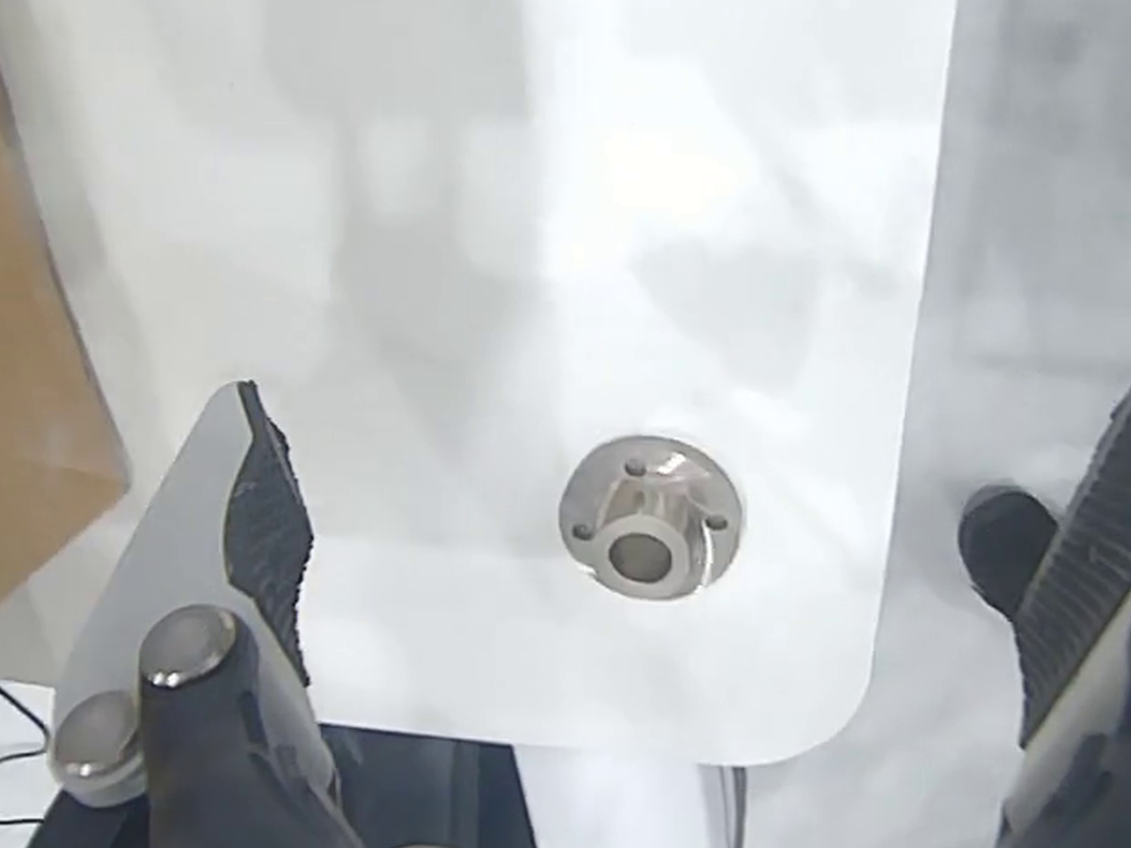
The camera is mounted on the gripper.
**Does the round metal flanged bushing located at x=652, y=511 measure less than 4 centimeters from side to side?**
no

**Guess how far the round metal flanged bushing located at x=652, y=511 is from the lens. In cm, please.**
25.6 centimeters

